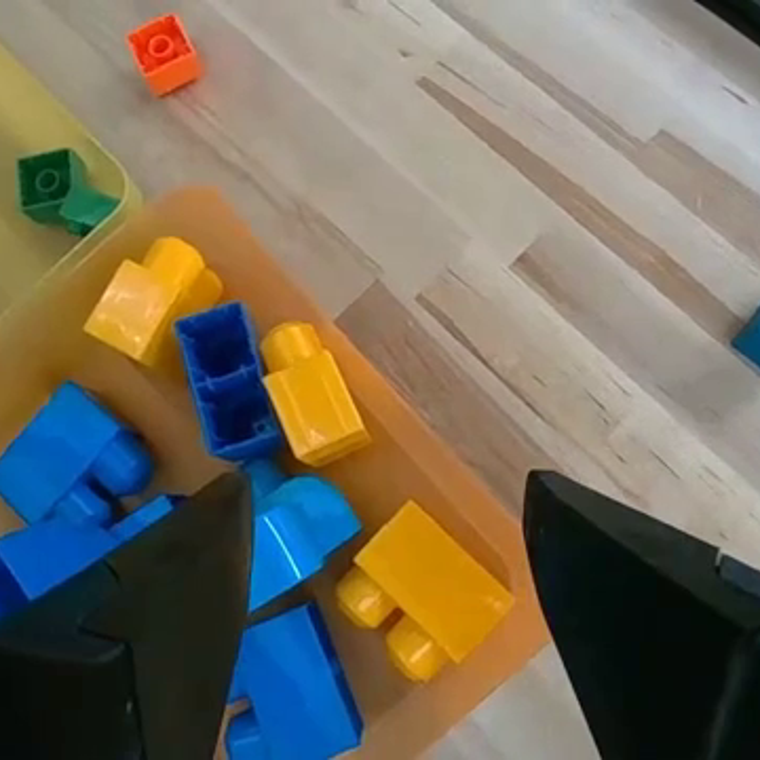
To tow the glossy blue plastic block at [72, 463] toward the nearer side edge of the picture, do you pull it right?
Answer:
no
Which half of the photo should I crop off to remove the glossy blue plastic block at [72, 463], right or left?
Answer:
left
